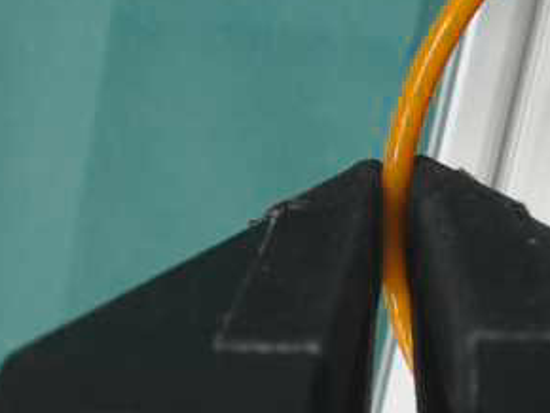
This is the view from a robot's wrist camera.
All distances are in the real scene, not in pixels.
Euclidean distance pixel (97, 203) to pixel (69, 65) ... 3.9 cm.
depth at pixel (129, 127) ... 33.7 cm.
sensor-to-pixel (97, 203) distance ... 34.4 cm.
real distance pixel (0, 224) to pixel (129, 127) ... 4.5 cm.
line length pixel (495, 148) to pixel (61, 315) ... 13.2 cm.
further back: pixel (61, 315) or pixel (495, 148) ... Pixel (61, 315).
pixel (69, 65) z distance from camera ... 33.2 cm.
lens-to-pixel (0, 224) distance ... 34.6 cm.
